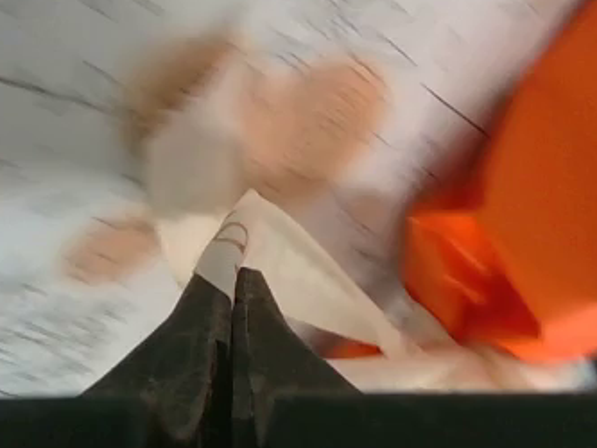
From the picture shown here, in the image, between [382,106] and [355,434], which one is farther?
[382,106]

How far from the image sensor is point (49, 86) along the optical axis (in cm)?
11.7

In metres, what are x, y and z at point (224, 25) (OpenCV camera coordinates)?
(-0.014, -0.038, 0.133)

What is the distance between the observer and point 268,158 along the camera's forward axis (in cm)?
16.8

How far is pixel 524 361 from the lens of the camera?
235mm

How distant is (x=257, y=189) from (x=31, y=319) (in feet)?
0.20

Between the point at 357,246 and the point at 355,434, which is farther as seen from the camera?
the point at 357,246

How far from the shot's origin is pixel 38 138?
0.12 meters

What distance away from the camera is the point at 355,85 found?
17.1cm

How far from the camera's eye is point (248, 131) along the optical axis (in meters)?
0.16

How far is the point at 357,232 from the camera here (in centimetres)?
21.9

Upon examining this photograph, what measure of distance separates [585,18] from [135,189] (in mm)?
145

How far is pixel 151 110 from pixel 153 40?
0.61 inches

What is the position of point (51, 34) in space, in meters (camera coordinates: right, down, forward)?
(-0.041, -0.031, 0.111)

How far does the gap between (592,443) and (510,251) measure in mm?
183

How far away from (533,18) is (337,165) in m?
0.07

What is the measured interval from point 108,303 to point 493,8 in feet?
0.41

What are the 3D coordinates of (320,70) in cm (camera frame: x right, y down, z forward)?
(0.5, -3.5, 15.9)

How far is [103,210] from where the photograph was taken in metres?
0.14

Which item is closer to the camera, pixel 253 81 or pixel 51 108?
pixel 51 108

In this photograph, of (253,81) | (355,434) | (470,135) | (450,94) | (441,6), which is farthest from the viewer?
(470,135)

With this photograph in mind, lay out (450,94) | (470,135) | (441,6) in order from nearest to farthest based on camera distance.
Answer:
(441,6)
(450,94)
(470,135)

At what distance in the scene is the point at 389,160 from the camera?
0.20m
